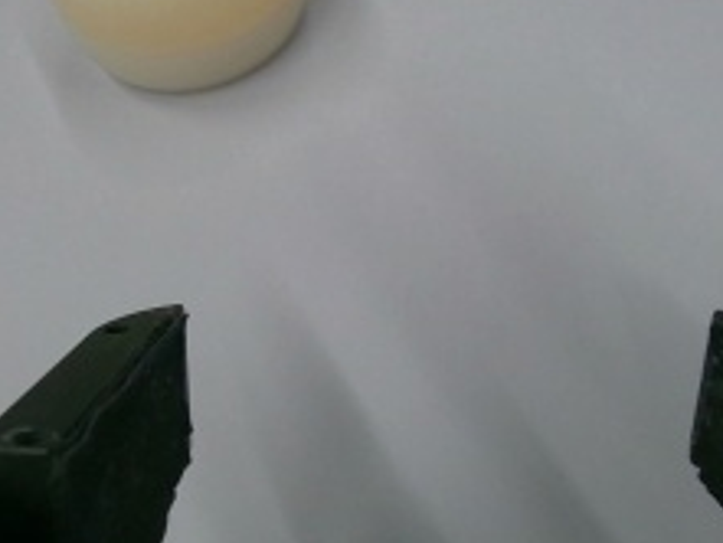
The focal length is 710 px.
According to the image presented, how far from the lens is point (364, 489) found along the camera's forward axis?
13.0cm

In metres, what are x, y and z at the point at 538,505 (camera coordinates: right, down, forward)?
(0.032, 0.042, 0.125)

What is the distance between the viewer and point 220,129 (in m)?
0.178

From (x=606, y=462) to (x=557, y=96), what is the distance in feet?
0.291

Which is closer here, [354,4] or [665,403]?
[665,403]

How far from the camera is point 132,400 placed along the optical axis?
0.252 feet

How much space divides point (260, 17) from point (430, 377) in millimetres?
95

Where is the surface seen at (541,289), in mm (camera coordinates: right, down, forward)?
(37, 4, 146)

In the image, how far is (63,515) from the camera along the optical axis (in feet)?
0.206

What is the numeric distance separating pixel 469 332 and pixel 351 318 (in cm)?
2.4

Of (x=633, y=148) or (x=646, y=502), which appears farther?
(x=633, y=148)

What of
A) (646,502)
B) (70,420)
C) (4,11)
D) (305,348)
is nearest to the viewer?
(70,420)

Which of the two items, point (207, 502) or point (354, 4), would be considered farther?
point (354, 4)

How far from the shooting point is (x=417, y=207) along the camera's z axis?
16.0cm

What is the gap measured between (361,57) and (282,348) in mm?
82

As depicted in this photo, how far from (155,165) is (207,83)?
0.082 feet

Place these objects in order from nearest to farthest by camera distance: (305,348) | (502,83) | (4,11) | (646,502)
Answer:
(646,502)
(305,348)
(502,83)
(4,11)

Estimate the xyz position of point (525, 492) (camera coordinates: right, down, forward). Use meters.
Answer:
(0.030, 0.040, 0.126)

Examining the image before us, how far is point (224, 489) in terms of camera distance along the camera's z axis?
0.437ft

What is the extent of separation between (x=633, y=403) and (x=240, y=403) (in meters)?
0.076

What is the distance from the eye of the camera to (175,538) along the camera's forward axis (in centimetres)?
12.9

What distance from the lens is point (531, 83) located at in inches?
6.86

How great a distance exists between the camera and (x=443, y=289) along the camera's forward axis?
0.488ft
